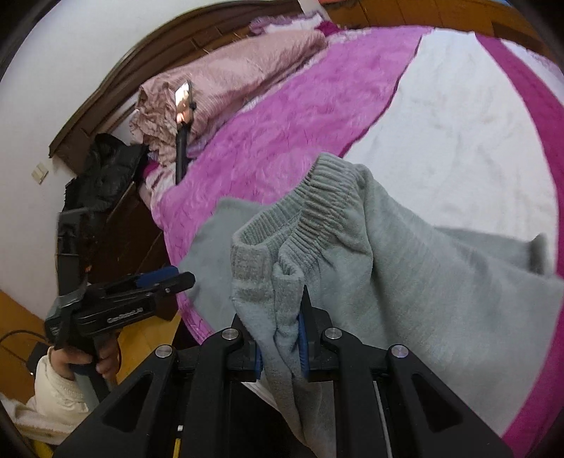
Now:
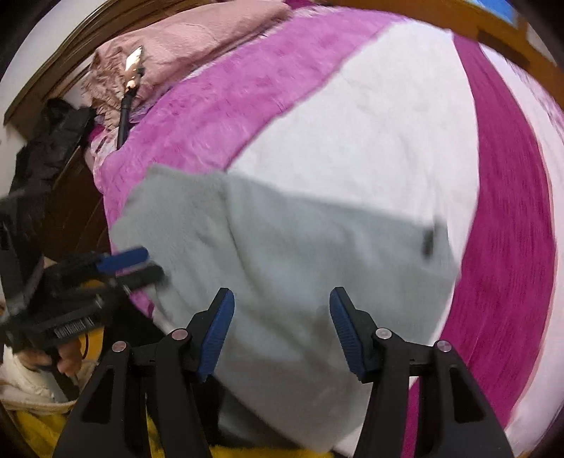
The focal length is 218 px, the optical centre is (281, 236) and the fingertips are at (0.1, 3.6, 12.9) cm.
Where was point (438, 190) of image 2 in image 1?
[526, 201]
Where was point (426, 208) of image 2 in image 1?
[520, 221]
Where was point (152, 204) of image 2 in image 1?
[226, 241]
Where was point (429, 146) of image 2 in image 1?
[506, 157]
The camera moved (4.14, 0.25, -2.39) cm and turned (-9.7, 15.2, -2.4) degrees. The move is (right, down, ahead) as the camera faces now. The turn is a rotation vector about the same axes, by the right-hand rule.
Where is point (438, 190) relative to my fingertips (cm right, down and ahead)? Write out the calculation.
Match in image 1: (526, 201)
Lens distortion: too large to triangulate
Depth by eye ~ 18.2 cm
Right of the camera ~ 16.6 cm
Down from the camera ~ -4.9 cm
From the fingertips = (right, down, depth) - fingertips = (16.6, -4.9, 18.2) - (0.1, 3.6, 12.9) = (16.5, -8.5, 5.3) cm
Would the fingertips close on that exact spot? no
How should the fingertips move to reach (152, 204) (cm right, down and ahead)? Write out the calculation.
Match in image 1: (226, 241)
Lens distortion: too large to triangulate
Depth by eye ~ 24.7 cm
Right of the camera ~ -16.9 cm
Down from the camera ~ -4.2 cm
From the fingertips = (right, down, depth) - fingertips = (-16.9, -4.2, 24.7) - (0.1, 3.6, 12.9) = (-17.0, -7.8, 11.8) cm
Would the fingertips close on that exact spot? no
